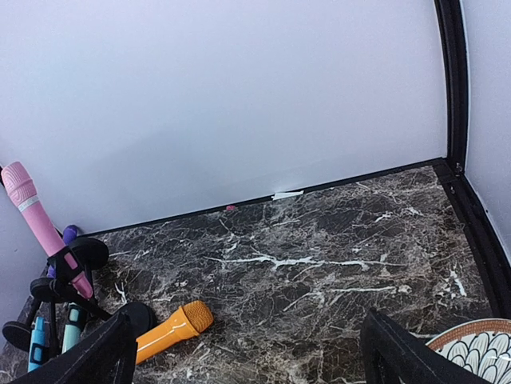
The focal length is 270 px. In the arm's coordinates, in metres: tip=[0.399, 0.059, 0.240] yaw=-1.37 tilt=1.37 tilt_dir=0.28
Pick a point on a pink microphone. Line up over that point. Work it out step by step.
Pink microphone: at (20, 187)
Where the gripper would land: below the image
Gap right in the image ≈ -0.327 m
Gap up in the image ≈ 0.195 m
Image right, in the arm's axes = (cos(yaw), sin(yaw)) = (cos(-1.37), sin(-1.37)) = (0.199, -0.980)
Image up, in the arm's axes = (-sin(yaw), cos(yaw)) = (0.980, 0.199)
Move = gap right * image right + gap up * image up = -0.327 * (0.199, -0.980) + 0.195 * (0.980, 0.199) = (0.126, 0.359) m
New position = tip + move = (0.399, 0.059) + (0.126, 0.359) = (0.525, 0.418) m
Length of the move = sqrt(0.126^2 + 0.359^2) = 0.380 m
Lined up to begin with (within 0.02 m)? 0.380 >= 0.02, so no
